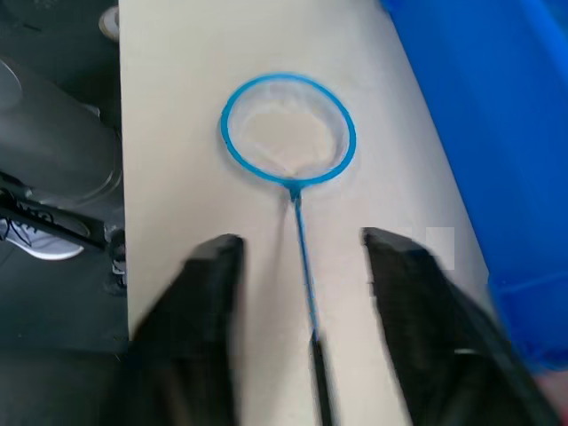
Between the surface at (389, 58) and the surface at (258, 212), what's closest to the camera? Reply in plain English.
=> The surface at (258, 212), it seems.
What is the true 3D distance from the surface at (144, 322) to the surface at (469, 315)? Reply in plain English.
=> Roughly 5.8 centimetres in a straight line.
Verify: the surface at (144, 322) has smaller depth from the camera than the surface at (58, 266). Return a boolean.
=> True
